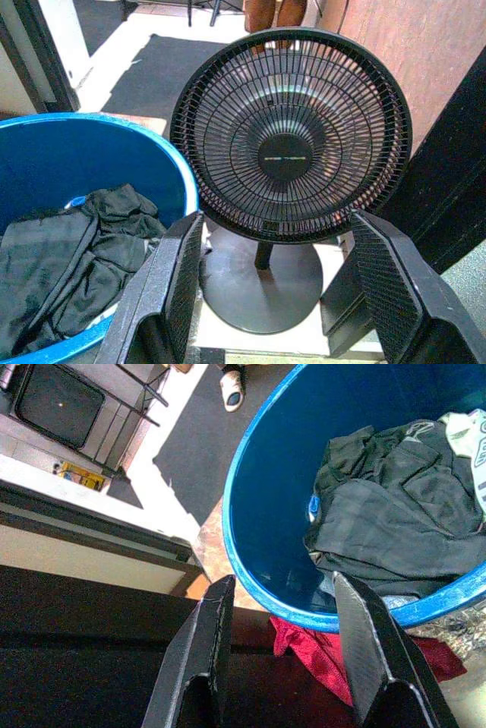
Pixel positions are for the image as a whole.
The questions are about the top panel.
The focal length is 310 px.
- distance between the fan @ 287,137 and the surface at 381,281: 14.1 inches
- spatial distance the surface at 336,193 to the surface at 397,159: 3.9 inches
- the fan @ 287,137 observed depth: 17.1 inches
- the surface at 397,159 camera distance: 16.9 inches
